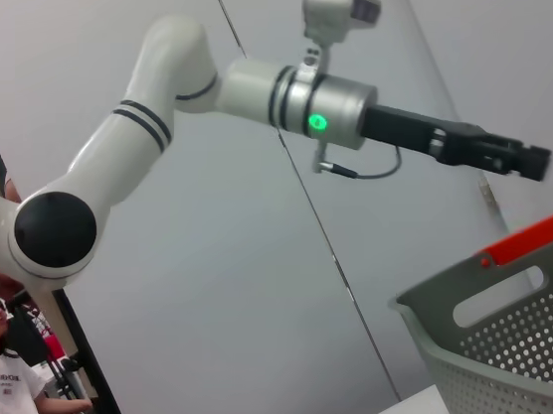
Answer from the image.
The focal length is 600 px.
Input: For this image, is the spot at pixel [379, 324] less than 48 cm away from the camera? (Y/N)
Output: N
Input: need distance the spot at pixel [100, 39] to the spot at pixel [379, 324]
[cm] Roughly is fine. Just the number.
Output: 63
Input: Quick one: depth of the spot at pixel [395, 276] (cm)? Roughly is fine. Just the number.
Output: 96
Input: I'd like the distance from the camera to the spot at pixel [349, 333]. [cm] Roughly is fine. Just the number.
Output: 96
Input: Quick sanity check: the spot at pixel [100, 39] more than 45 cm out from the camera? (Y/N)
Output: Y
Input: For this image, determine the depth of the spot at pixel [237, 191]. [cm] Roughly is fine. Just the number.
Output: 96
